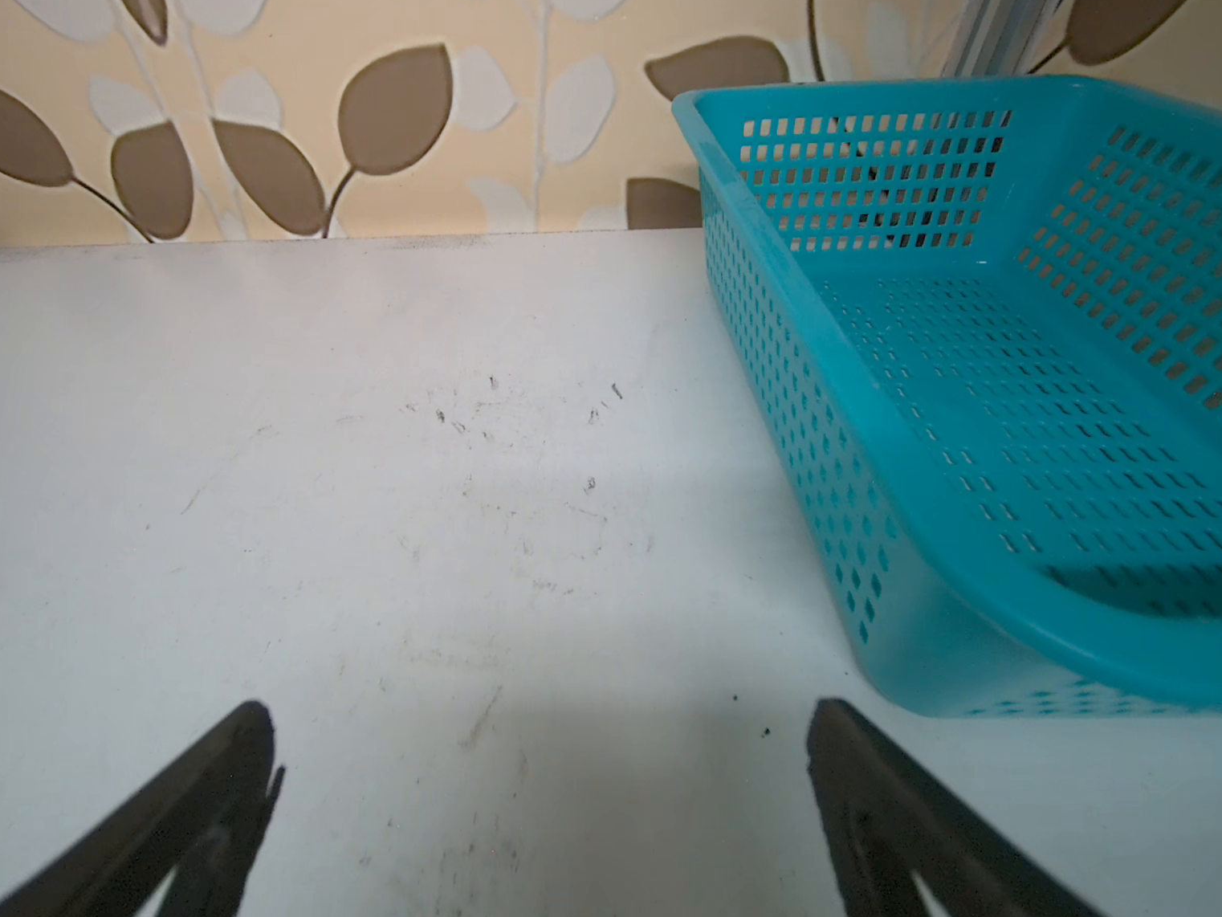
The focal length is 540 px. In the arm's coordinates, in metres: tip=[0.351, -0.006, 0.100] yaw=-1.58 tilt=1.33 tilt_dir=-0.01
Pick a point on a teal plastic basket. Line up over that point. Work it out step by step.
Teal plastic basket: at (1127, 649)
Spot straight below the gripper: (535, 872)
Offset right in the image ≈ 0.097 m
Offset up in the image ≈ 0.004 m
Image right, in the arm's axes = (cos(yaw), sin(yaw)) = (cos(-1.58), sin(-1.58)) = (-0.009, -1.000)
Image up, in the arm's axes = (-sin(yaw), cos(yaw)) = (1.000, -0.009)
Move = offset right × image right + offset up × image up = 0.097 × (-0.009, -1.000) + 0.004 × (1.000, -0.009) = (0.003, -0.097) m
New position = tip + move = (0.351, -0.006) + (0.003, -0.097) = (0.354, -0.103) m
Distance to move = √(0.003² + (-0.097)²) = 0.097 m
Lined up before the move (within 0.02 m)? 0.097 ≥ 0.02, so no
